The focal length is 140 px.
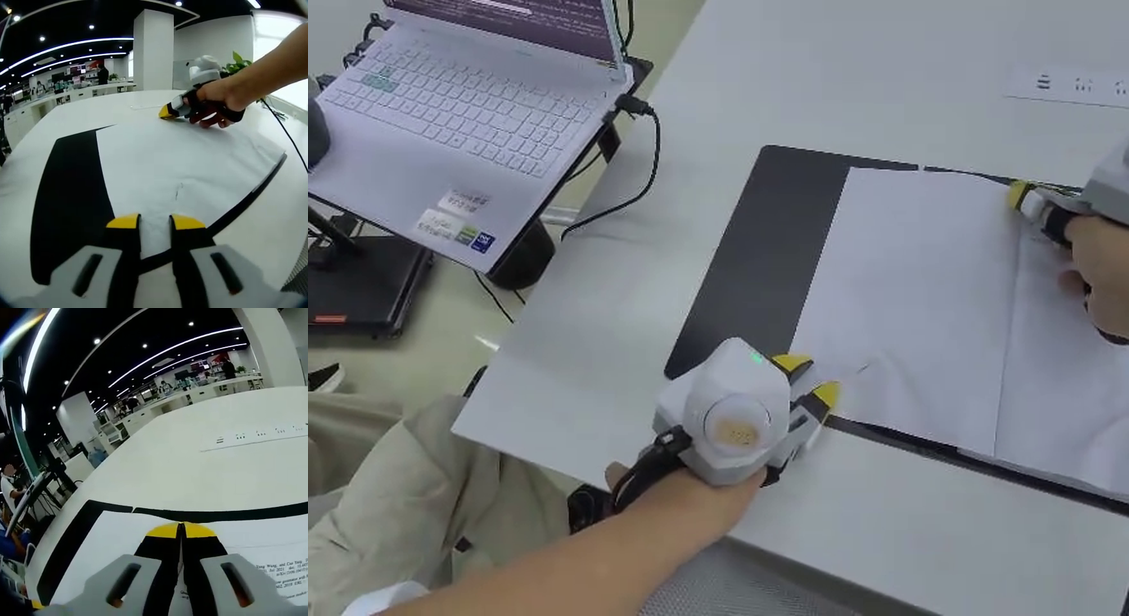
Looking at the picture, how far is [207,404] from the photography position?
577 millimetres

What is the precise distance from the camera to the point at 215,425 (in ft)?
1.031

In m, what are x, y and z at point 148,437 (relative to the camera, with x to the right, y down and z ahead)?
(-0.022, -0.094, 0.511)

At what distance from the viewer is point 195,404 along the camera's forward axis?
27.76 inches

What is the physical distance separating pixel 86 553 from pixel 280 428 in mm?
394

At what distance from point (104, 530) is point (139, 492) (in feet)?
0.284

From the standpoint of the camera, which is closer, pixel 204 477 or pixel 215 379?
pixel 204 477

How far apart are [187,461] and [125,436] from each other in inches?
117.53

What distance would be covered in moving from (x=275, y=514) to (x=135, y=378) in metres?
6.437

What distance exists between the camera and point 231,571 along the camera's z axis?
41 mm

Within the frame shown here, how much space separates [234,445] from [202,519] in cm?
14.7

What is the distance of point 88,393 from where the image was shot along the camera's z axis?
451.9cm

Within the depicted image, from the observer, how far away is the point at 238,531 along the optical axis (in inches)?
3.23

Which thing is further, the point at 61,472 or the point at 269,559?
the point at 61,472

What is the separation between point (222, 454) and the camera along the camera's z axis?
196 millimetres

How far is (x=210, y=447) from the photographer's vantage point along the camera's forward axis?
0.763 ft

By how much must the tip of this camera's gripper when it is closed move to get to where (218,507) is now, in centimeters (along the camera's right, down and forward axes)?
(3.9, -1.6, 0.2)

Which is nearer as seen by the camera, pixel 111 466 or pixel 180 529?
pixel 180 529

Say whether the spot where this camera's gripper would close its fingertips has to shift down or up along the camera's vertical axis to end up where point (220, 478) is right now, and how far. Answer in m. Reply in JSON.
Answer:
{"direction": "up", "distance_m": 0.044}

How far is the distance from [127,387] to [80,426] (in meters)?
2.830

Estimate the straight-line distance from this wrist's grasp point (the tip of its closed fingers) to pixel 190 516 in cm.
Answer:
1.8

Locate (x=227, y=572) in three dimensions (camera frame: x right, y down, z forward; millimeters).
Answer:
(33, 55, 43)

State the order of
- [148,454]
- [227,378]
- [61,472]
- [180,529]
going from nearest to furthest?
[180,529]
[148,454]
[61,472]
[227,378]

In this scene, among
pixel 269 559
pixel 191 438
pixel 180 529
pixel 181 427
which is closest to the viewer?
pixel 269 559

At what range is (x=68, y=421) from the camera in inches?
145.66

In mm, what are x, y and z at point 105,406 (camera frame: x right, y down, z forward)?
(-2255, -2449, 5471)

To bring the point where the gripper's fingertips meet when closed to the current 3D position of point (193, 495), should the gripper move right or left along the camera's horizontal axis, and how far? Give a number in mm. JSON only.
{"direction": "right", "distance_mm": 22}
